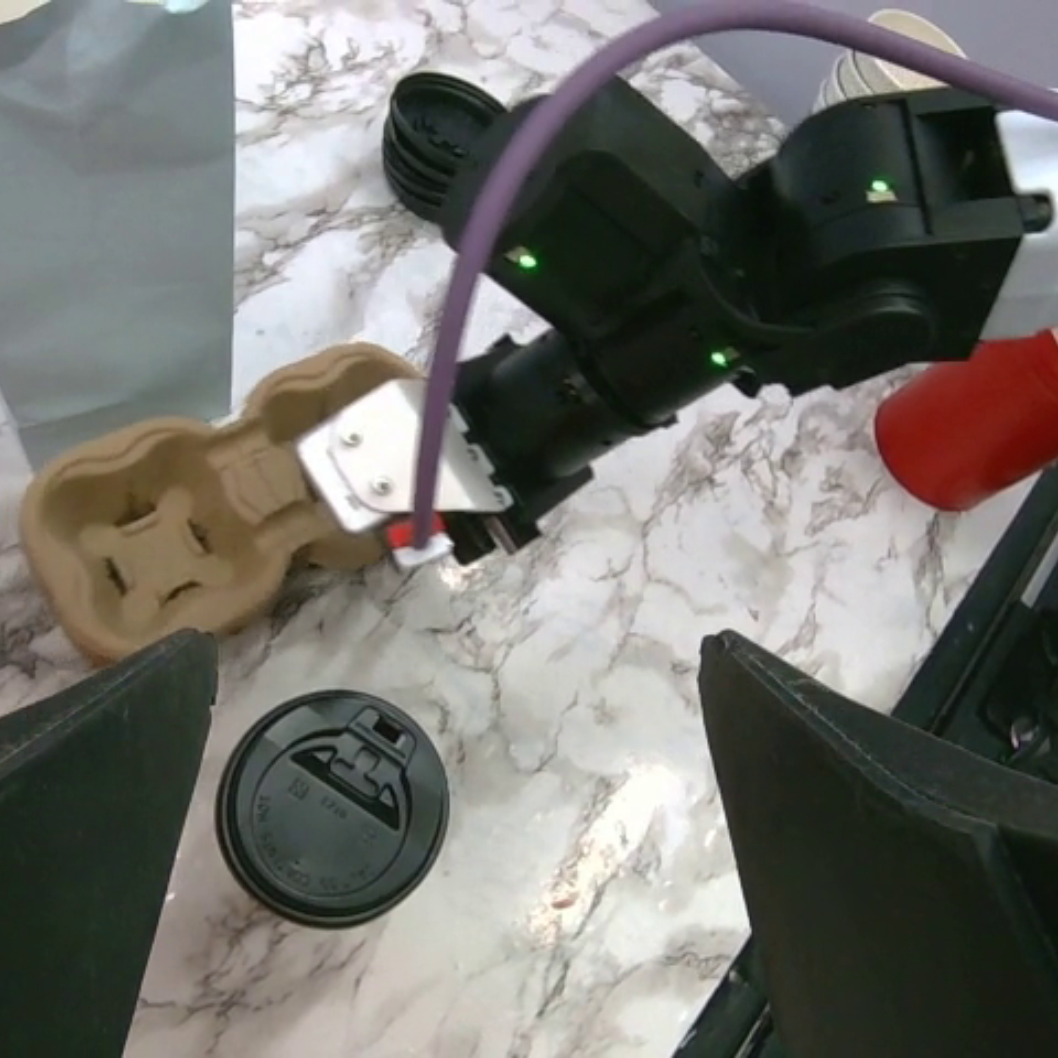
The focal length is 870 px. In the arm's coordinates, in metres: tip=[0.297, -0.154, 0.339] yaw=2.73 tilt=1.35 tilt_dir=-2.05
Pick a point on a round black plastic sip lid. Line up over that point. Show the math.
Round black plastic sip lid: at (336, 799)
Going straight down, the gripper lands at: (327, 822)
Error right in the image ≈ 0.003 m
Error up in the image ≈ 0.009 m
Image right, in the arm's axes = (cos(yaw), sin(yaw)) = (cos(2.73), sin(2.73)) = (-0.916, 0.400)
Image up, in the arm's axes = (-sin(yaw), cos(yaw)) = (-0.400, -0.916)
Move = error right * image right + error up * image up = 0.003 * (-0.916, 0.400) + 0.009 * (-0.400, -0.916) = (-0.006, -0.007) m
New position = tip + move = (0.297, -0.154) + (-0.006, -0.007) = (0.291, -0.161) m
Length of the move = sqrt((-0.006)^2 + (-0.007)^2) = 0.009 m
Lined up to begin with (within 0.02 m)? 0.009 < 0.02, so yes
